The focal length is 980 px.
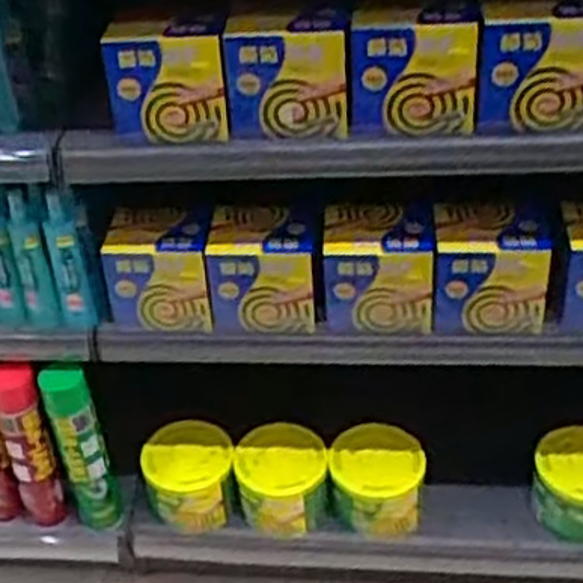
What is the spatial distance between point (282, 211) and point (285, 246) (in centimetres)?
8.1

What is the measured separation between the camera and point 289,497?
1.418 m

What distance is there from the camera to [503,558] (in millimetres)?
1441

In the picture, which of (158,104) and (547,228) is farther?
(547,228)

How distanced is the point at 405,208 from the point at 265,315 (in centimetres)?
22.5

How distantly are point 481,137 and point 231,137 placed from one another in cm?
27.6

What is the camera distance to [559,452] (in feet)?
4.672

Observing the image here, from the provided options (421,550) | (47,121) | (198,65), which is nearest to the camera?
(198,65)

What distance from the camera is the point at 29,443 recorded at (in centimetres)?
137.8

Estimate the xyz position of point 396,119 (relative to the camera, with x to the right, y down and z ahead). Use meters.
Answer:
(0.116, -0.189, 1.081)

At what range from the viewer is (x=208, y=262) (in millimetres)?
1217

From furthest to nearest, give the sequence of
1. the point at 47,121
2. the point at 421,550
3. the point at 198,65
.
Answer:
the point at 421,550
the point at 47,121
the point at 198,65

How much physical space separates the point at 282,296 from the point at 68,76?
15.03 inches

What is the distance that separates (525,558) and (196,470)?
0.478m

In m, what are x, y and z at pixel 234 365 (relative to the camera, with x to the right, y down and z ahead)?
(-0.077, 0.098, 1.323)

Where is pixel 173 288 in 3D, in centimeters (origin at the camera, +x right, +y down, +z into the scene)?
(-14.9, -0.4, 124.2)

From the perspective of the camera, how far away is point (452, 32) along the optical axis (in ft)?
3.352

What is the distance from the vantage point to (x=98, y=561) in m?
1.528

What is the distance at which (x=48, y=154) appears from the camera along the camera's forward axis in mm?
1135

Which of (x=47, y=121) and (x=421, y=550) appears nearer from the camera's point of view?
(x=47, y=121)

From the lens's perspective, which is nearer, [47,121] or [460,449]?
[47,121]

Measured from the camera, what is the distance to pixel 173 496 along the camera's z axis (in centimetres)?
141.3

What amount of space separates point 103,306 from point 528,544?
2.242 feet
